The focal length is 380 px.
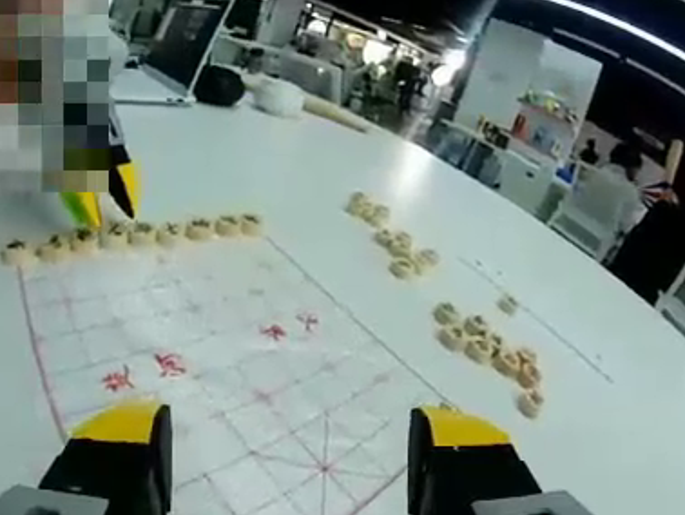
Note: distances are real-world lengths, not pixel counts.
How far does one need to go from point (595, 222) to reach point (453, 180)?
6.173 ft

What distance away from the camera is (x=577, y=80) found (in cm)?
328.4

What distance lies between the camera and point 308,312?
0.323m

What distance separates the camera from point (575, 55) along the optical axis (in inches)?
128.00

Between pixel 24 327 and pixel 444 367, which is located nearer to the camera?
pixel 24 327

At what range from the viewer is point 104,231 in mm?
286

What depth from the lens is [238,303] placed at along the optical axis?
297 millimetres

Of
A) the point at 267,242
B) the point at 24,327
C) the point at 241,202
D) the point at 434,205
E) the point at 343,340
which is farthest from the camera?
the point at 434,205

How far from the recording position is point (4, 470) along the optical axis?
0.366ft

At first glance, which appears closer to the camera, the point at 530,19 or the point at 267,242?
the point at 267,242

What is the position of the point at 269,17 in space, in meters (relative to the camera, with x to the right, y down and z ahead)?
(-0.923, -3.317, 4.471)

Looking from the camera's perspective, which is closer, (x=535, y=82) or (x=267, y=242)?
(x=267, y=242)

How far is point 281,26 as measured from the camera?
452.0cm

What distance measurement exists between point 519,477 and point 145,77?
109.3 centimetres

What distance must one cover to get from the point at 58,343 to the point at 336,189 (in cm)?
47.4

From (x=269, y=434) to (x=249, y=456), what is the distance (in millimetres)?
21

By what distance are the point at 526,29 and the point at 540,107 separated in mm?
1319

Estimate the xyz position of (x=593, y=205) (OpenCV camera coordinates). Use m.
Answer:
(1.744, -0.315, 2.208)

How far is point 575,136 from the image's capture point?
3.362m

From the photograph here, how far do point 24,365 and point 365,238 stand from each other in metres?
0.399

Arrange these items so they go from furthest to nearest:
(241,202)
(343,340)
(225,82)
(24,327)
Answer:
(225,82)
(241,202)
(343,340)
(24,327)

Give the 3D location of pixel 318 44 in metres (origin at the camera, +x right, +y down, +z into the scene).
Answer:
(-0.257, -2.847, 4.566)

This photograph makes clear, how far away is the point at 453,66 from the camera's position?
4.515m
